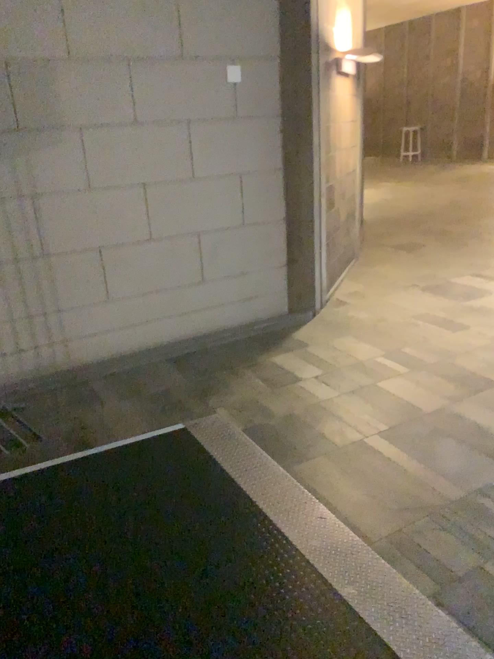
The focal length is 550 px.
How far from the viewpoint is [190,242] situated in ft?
13.8

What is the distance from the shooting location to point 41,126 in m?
3.45

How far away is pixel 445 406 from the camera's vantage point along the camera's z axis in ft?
10.3

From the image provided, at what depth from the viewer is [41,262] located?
12.1 feet

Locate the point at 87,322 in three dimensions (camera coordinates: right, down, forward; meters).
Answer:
(-1.15, 0.00, 3.96)

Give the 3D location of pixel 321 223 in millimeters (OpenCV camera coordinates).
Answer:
(664, -861, 4781)

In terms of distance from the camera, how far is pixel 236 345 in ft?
13.9

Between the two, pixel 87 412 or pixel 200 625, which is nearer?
pixel 200 625

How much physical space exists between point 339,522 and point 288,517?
216 millimetres

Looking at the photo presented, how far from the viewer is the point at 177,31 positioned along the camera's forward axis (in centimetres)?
373

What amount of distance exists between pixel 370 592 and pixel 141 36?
3495mm

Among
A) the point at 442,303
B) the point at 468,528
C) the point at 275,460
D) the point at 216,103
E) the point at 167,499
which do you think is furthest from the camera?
the point at 442,303

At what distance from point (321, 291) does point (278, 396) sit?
177cm

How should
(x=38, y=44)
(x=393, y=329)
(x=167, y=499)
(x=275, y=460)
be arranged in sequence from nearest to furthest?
(x=167, y=499) < (x=275, y=460) < (x=38, y=44) < (x=393, y=329)

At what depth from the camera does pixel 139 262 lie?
4.03 metres

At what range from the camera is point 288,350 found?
13.4 ft

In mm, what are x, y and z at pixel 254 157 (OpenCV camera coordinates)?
(69, -1291, 4266)

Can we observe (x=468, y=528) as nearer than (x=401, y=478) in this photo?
Yes

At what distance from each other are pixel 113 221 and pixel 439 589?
3.01m

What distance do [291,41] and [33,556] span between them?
3.78 meters

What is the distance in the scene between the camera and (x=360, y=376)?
141 inches

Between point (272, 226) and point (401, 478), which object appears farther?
point (272, 226)

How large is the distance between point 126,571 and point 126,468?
695 millimetres
